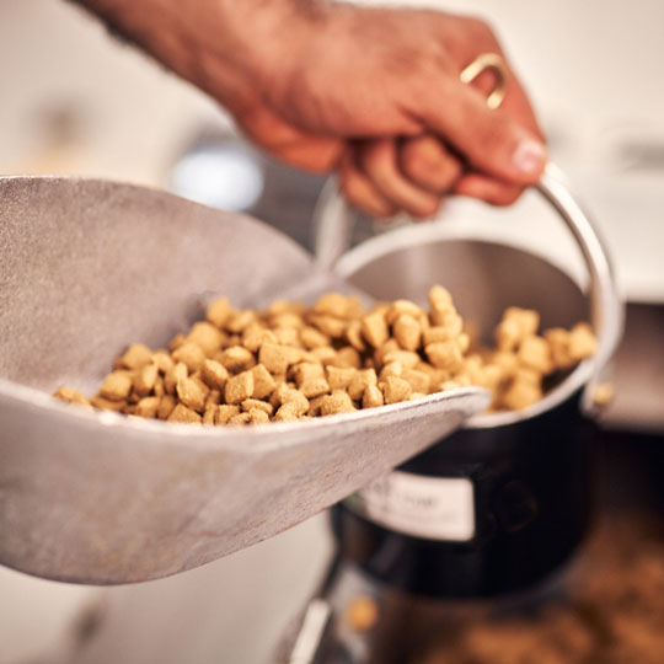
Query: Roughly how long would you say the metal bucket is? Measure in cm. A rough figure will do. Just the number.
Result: 18
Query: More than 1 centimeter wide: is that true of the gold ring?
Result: Yes.
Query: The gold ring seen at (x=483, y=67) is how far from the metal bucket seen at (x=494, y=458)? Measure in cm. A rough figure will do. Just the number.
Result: 18
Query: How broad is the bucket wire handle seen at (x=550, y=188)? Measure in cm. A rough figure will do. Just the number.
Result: 14
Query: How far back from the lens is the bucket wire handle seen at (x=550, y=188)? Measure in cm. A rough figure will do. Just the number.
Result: 49
